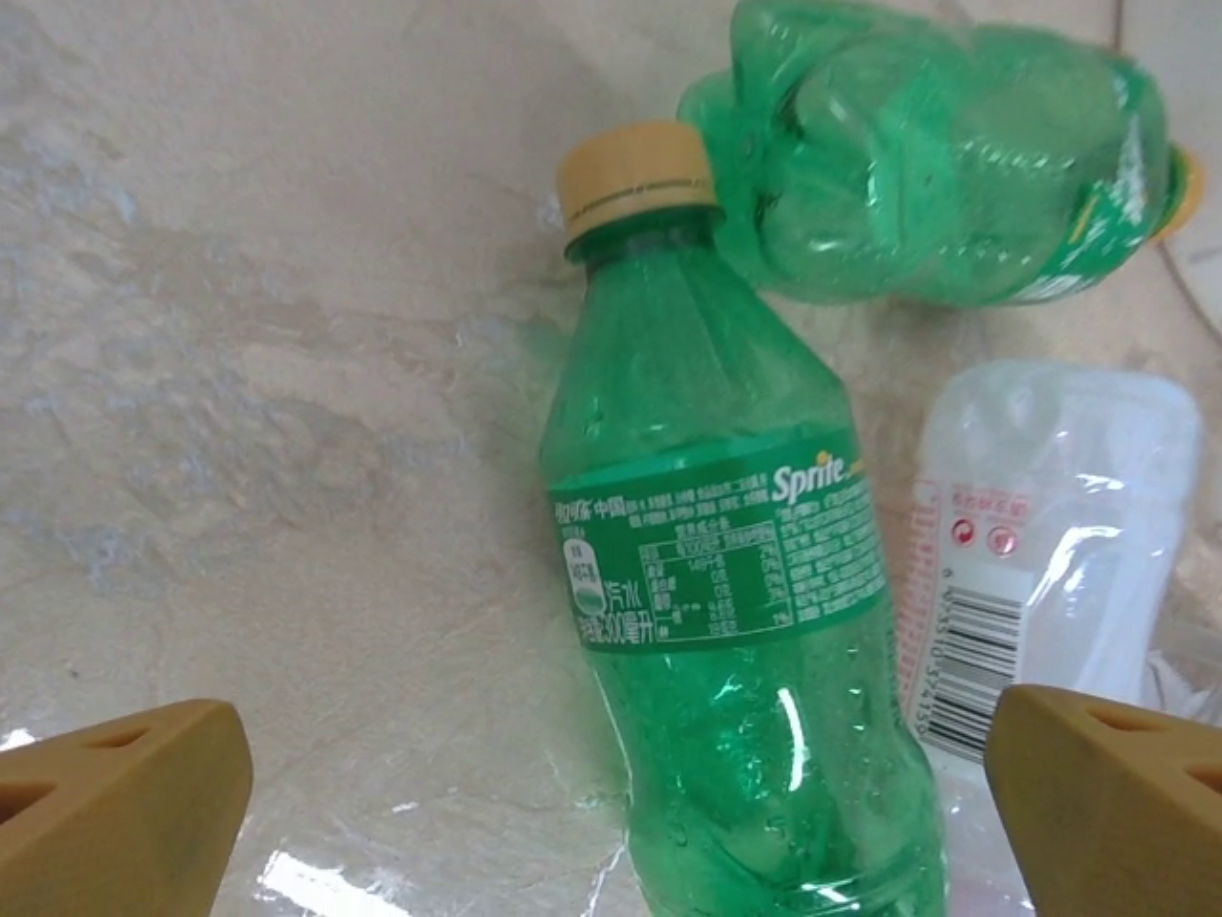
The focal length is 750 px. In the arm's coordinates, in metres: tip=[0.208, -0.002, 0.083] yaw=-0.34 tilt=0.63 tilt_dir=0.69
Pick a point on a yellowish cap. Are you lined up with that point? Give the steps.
Yellowish cap: at (636, 182)
Going straight down, the gripper lands at: (489, 631)
Error right in the picture: about 0.016 m
Error up in the picture: about 0.085 m
Picture right, in the arm's axes = (cos(yaw), sin(yaw)) = (cos(-0.34), sin(-0.34)) = (0.943, -0.333)
Picture up, in the arm's axes = (-sin(yaw), cos(yaw)) = (0.333, 0.943)
Move = error right * picture right + error up * picture up = 0.016 * (0.943, -0.333) + 0.085 * (0.333, 0.943) = (0.043, 0.075) m
Goal = tip + move = (0.208, -0.002) + (0.043, 0.075) = (0.251, 0.073) m
Distance to move = sqrt(0.043^2 + 0.075^2) = 0.086 m
Lined up (within 0.02 m)? 0.086 >= 0.02, so no
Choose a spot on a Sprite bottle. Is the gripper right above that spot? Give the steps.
Sprite bottle: at (736, 631)
Going straight down, the gripper lands at: (489, 631)
Error right in the picture: about 0.031 m
Error up in the picture: about 0.007 m
Picture right, in the arm's axes = (cos(yaw), sin(yaw)) = (cos(-0.34), sin(-0.34)) = (0.943, -0.333)
Picture up, in the arm's axes = (-sin(yaw), cos(yaw)) = (0.333, 0.943)
Move = error right * picture right + error up * picture up = 0.031 * (0.943, -0.333) + 0.007 * (0.333, 0.943) = (0.032, -0.004) m
Goal = tip + move = (0.208, -0.002) + (0.032, -0.004) = (0.240, -0.006) m
Distance to move = sqrt(0.032^2 + (-0.004)^2) = 0.032 m
Lined up (within 0.02 m)? 0.032 >= 0.02, so no
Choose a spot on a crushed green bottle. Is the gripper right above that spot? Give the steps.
Crushed green bottle: at (936, 153)
Going straight down, the gripper lands at: (489, 631)
Error right in the picture: about 0.073 m
Error up in the picture: about 0.095 m
Picture right, in the arm's axes = (cos(yaw), sin(yaw)) = (cos(-0.34), sin(-0.34)) = (0.943, -0.333)
Picture up, in the arm's axes = (-sin(yaw), cos(yaw)) = (0.333, 0.943)
Move = error right * picture right + error up * picture up = 0.073 * (0.943, -0.333) + 0.095 * (0.333, 0.943) = (0.100, 0.065) m
Goal = tip + move = (0.208, -0.002) + (0.100, 0.065) = (0.308, 0.063) m
Distance to move = sqrt(0.100^2 + 0.065^2) = 0.119 m
Lined up (within 0.02 m)? 0.119 >= 0.02, so no
